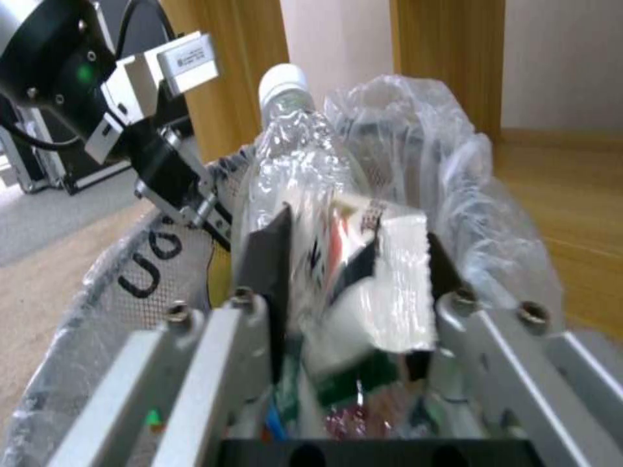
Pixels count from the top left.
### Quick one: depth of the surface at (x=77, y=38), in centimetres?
18 centimetres.

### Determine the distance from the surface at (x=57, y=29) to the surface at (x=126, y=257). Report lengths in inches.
4 inches

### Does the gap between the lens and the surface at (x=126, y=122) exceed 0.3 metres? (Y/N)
N.

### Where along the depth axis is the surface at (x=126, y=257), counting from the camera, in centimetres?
About 20 centimetres from the camera.

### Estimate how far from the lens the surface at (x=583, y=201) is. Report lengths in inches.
Close to 19 inches.

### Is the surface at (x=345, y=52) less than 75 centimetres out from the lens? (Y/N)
N.

